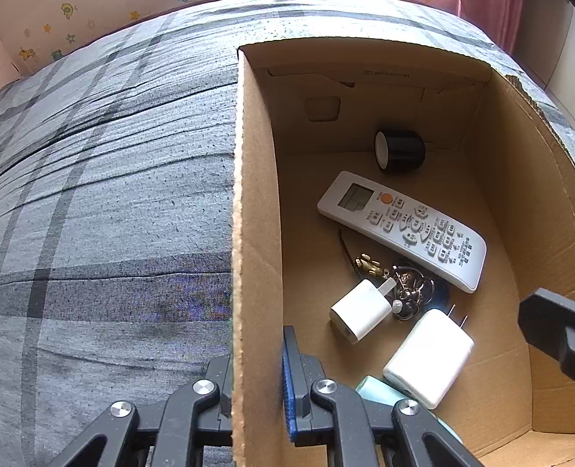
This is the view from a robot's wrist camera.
Of pixel (355,289) and pixel (240,332), which is a longer way from the camera?
pixel (355,289)
How much depth separates pixel (301,395) from pixel (182,344)?
0.094 m
Pixel (37,329) and pixel (263,342): which of them is farther from the lens?
pixel (37,329)
